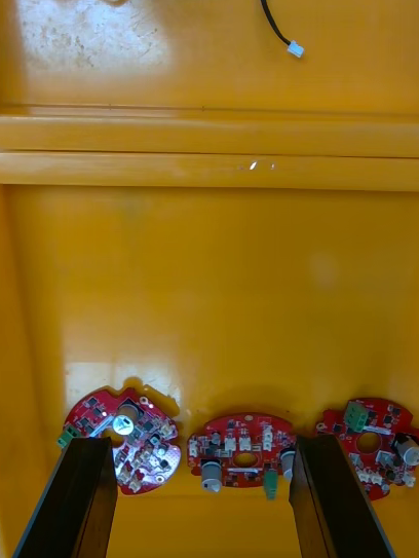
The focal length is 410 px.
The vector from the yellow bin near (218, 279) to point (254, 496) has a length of 0.20 m.
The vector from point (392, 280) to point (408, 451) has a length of 0.13 m.
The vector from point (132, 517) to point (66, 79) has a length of 0.32 m.
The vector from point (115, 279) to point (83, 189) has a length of 0.06 m.
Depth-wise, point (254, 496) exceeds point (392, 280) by 0.07 m.
